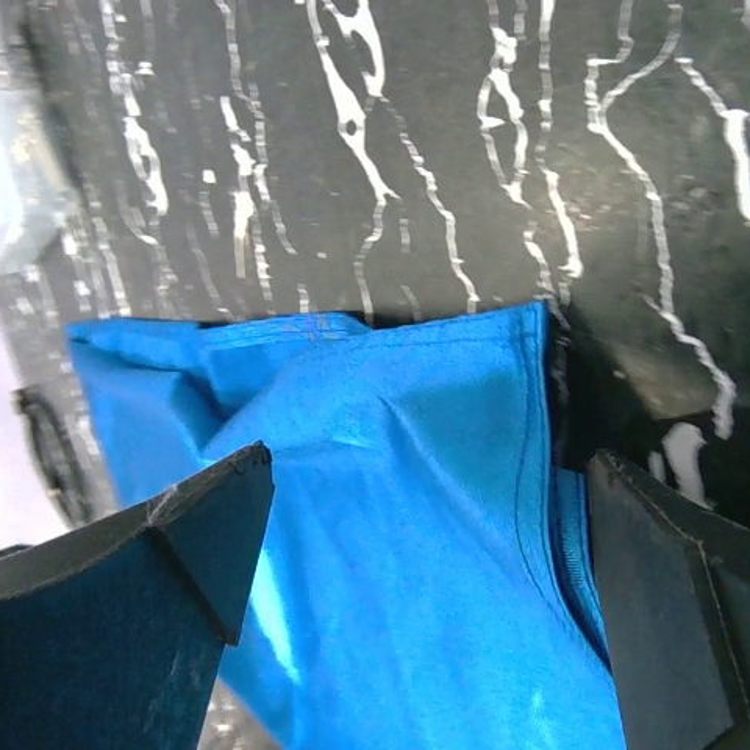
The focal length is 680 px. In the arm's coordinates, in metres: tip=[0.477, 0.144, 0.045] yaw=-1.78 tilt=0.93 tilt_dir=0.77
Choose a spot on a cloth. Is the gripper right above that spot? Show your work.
Cloth: at (417, 644)
Spot straight below the gripper: (494, 430)
Error right in the image: about -0.040 m
Error up in the image: about -0.100 m
Image right, in the arm's axes = (cos(yaw), sin(yaw)) = (cos(-1.78), sin(-1.78)) = (-0.208, -0.978)
Image up, in the arm's axes = (-sin(yaw), cos(yaw)) = (0.978, -0.208)
Move = error right * image right + error up * image up = -0.040 * (-0.208, -0.978) + (-0.100) * (0.978, -0.208) = (-0.089, 0.060) m
Goal = tip + move = (0.477, 0.144) + (-0.089, 0.060) = (0.388, 0.204) m
Distance to move = sqrt((-0.089)^2 + 0.060^2) = 0.107 m
Lined up (within 0.02 m)? 0.107 >= 0.02, so no
